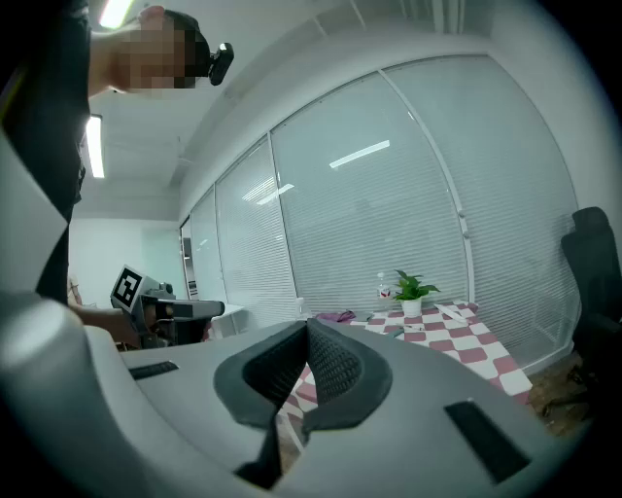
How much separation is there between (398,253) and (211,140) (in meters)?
3.069

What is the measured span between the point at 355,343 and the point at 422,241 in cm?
84.0

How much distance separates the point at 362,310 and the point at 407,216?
61.9 centimetres

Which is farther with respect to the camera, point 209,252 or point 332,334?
point 209,252

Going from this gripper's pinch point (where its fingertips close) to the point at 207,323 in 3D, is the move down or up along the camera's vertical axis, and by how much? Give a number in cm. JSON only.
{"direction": "down", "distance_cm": 7.5}

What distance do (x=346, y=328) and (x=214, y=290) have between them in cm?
226.6

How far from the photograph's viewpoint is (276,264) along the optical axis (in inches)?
46.49

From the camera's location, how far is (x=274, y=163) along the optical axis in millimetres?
1182

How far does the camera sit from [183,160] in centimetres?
205.6

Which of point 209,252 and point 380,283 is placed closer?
point 380,283

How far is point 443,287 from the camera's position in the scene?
60.9 cm

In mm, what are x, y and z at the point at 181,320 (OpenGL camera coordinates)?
(-186, -109, -158)

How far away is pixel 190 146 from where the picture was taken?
191.1cm

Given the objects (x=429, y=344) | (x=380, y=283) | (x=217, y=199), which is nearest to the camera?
(x=429, y=344)

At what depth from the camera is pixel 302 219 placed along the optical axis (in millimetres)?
1051

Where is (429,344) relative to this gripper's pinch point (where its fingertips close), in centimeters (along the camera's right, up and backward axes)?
(41.7, -28.6, -25.3)

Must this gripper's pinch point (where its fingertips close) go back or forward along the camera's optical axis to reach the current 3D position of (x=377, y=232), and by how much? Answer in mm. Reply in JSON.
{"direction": "forward", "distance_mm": 690}

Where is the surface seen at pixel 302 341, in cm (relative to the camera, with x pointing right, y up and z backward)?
(-0.5, -7.2, -9.8)

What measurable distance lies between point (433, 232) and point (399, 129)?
662 millimetres

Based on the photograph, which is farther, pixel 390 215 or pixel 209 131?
pixel 209 131

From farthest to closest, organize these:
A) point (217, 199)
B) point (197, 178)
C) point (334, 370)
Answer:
point (197, 178) → point (217, 199) → point (334, 370)

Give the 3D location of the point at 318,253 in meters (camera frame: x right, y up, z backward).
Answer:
(0.062, -0.052, -0.993)

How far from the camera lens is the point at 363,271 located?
0.838 metres

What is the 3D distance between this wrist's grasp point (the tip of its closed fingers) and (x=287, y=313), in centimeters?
116.0

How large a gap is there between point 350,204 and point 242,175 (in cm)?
125.9

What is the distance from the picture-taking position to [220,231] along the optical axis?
1676 mm

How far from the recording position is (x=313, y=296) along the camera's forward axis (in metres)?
1.012
